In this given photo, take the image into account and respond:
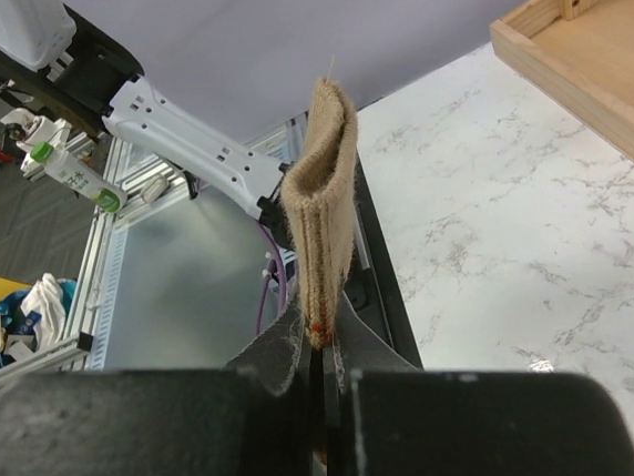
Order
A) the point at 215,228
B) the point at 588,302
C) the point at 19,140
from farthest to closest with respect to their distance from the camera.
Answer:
the point at 19,140
the point at 215,228
the point at 588,302

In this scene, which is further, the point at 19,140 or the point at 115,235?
the point at 19,140

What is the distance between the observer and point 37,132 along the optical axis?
1182 mm

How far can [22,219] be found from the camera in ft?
10.824

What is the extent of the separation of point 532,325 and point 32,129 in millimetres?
1321

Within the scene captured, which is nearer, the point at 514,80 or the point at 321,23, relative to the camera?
the point at 514,80

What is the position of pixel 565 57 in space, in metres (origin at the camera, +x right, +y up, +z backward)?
(0.329, 0.239, -0.557)

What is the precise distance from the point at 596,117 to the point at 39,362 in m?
0.913

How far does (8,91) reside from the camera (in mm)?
654

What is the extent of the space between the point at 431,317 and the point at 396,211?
0.159 meters

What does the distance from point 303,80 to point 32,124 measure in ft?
2.969

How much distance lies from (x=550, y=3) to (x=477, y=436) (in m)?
0.710

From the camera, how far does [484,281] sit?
468 millimetres

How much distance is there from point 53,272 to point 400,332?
2.722m

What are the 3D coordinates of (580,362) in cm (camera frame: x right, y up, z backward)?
(23.9, -11.3, -38.7)

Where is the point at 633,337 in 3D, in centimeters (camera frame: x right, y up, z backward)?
(28.1, -8.8, -37.6)

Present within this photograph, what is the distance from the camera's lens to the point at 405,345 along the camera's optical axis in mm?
479

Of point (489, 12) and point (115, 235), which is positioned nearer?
point (489, 12)

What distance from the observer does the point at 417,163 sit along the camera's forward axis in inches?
23.61

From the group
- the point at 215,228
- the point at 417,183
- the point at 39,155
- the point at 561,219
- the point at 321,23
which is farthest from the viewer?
the point at 39,155

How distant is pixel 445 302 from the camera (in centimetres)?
47.9

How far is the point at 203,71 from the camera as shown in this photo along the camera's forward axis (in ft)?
2.285

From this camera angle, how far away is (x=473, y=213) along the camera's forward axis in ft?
1.696
